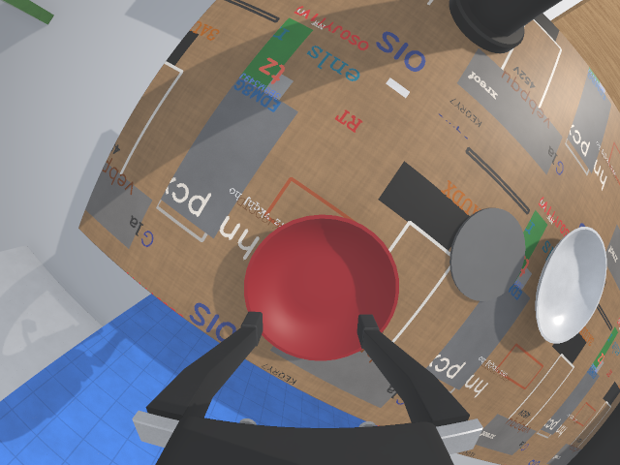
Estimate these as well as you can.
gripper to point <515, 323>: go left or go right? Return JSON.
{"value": "right"}
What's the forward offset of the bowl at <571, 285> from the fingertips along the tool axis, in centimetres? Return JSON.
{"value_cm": 8.4}
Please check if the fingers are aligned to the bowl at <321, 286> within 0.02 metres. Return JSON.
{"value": true}
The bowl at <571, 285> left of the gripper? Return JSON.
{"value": false}
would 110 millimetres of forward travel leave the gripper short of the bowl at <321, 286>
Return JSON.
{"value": false}
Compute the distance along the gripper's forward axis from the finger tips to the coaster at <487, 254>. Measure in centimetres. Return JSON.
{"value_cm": 8.4}
